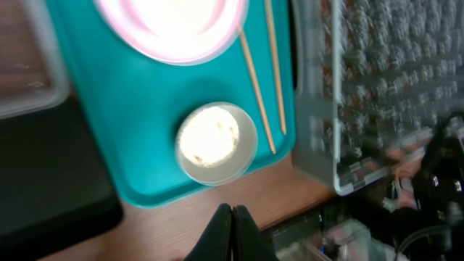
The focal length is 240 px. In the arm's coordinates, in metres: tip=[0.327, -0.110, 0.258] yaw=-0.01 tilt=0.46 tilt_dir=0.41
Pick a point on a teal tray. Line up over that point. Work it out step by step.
Teal tray: at (141, 93)
Spot straight below the gripper: (153, 107)
Gap right in the picture ~ -0.014 m
Gap up in the picture ~ 0.020 m
Picture right, in the arm's axes = (cos(yaw), sin(yaw)) = (cos(-0.01), sin(-0.01)) = (1.000, -0.010)
Picture up, in the arm's axes = (-sin(yaw), cos(yaw)) = (0.010, 1.000)
Move = gap right * picture right + gap up * picture up = -0.014 * (1.000, -0.010) + 0.020 * (0.010, 1.000) = (-0.014, 0.020) m
New position = tip + move = (0.327, -0.110) + (-0.014, 0.020) = (0.313, -0.090) m
Distance to move = sqrt((-0.014)**2 + 0.020**2) = 0.024 m
Lined up before the move (within 0.02 m)? 0.024 >= 0.02, so no
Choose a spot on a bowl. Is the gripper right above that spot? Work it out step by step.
Bowl: at (216, 175)
Spot straight below the gripper: (153, 107)
Gap right in the picture ~ 0.081 m
Gap up in the picture ~ -0.103 m
Picture right, in the arm's axes = (cos(yaw), sin(yaw)) = (cos(-0.01), sin(-0.01)) = (1.000, -0.010)
Picture up, in the arm's axes = (-sin(yaw), cos(yaw)) = (0.010, 1.000)
Move = gap right * picture right + gap up * picture up = 0.081 * (1.000, -0.010) + (-0.103) * (0.010, 1.000) = (0.080, -0.104) m
New position = tip + move = (0.327, -0.110) + (0.080, -0.104) = (0.407, -0.214) m
Distance to move = sqrt(0.080**2 + (-0.104)**2) = 0.131 m
Lined up (within 0.02 m)? 0.131 >= 0.02, so no
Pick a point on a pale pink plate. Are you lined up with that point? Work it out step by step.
Pale pink plate: at (181, 31)
Spot straight below the gripper: (153, 107)
Gap right in the picture ~ 0.042 m
Gap up in the picture ~ 0.100 m
Picture right, in the arm's axes = (cos(yaw), sin(yaw)) = (cos(-0.01), sin(-0.01)) = (1.000, -0.010)
Picture up, in the arm's axes = (-sin(yaw), cos(yaw)) = (0.010, 1.000)
Move = gap right * picture right + gap up * picture up = 0.042 * (1.000, -0.010) + 0.100 * (0.010, 1.000) = (0.043, 0.100) m
New position = tip + move = (0.327, -0.110) + (0.043, 0.100) = (0.370, -0.010) m
Distance to move = sqrt(0.043**2 + 0.100**2) = 0.109 m
Lined up (within 0.02 m)? 0.109 >= 0.02, so no
